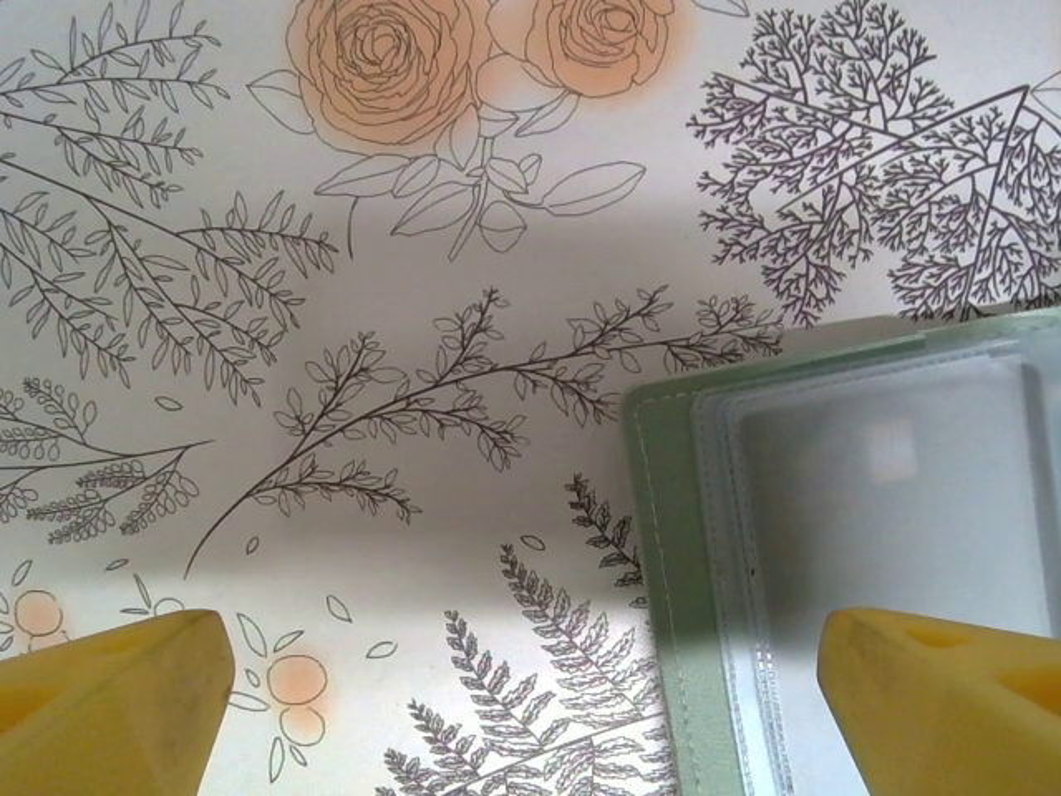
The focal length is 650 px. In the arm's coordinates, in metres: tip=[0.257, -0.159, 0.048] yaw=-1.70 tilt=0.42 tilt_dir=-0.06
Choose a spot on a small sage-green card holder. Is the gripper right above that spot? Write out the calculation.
Small sage-green card holder: pixel (813, 485)
Spot straight below the gripper: (553, 565)
Offset right in the picture ~ 0.049 m
Offset up in the picture ~ 0.015 m
Picture right, in the arm's axes = (cos(yaw), sin(yaw)) = (cos(-1.70), sin(-1.70)) = (-0.129, -0.992)
Picture up, in the arm's axes = (-sin(yaw), cos(yaw)) = (0.992, -0.129)
Move = offset right * picture right + offset up * picture up = 0.049 * (-0.129, -0.992) + 0.015 * (0.992, -0.129) = (0.009, -0.051) m
Goal = tip + move = (0.257, -0.159) + (0.009, -0.051) = (0.266, -0.210) m
Distance to move = sqrt(0.009**2 + (-0.051)**2) = 0.052 m
Lined up (within 0.02 m)? 0.052 >= 0.02, so no
